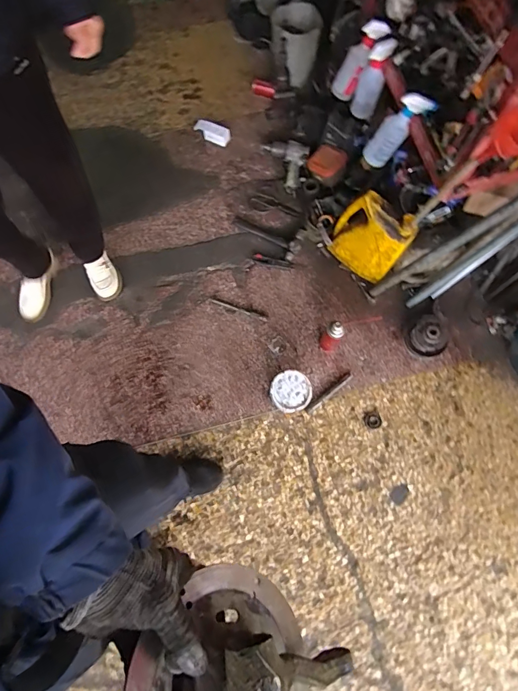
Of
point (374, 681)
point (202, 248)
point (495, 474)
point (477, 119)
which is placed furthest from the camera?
point (202, 248)

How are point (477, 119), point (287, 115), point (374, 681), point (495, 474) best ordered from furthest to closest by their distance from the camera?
point (287, 115)
point (495, 474)
point (374, 681)
point (477, 119)

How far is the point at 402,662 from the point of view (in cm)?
109.7

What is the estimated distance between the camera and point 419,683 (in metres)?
1.083

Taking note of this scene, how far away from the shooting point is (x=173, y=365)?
132.7cm

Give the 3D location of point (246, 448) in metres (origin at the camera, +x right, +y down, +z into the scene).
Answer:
(-0.038, 0.322, 1.254)

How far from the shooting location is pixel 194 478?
1175mm

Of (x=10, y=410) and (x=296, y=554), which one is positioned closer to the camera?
(x=10, y=410)

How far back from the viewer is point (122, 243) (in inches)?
56.88

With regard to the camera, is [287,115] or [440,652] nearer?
[440,652]

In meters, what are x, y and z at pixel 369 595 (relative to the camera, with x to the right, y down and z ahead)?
(0.314, 0.710, 1.145)

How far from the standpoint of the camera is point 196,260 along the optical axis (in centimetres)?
142.5

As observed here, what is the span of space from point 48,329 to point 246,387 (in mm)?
699

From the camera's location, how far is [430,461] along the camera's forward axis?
4.074 ft

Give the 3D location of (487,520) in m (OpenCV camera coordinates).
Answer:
(0.679, 0.522, 1.199)

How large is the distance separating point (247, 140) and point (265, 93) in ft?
0.700

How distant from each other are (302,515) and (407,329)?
0.696 metres

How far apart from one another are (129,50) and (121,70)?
0.406 feet

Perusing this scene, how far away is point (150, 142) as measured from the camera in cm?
159.3

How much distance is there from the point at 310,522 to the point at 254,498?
178 mm

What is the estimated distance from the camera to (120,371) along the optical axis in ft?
4.333

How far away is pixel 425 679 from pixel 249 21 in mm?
2380
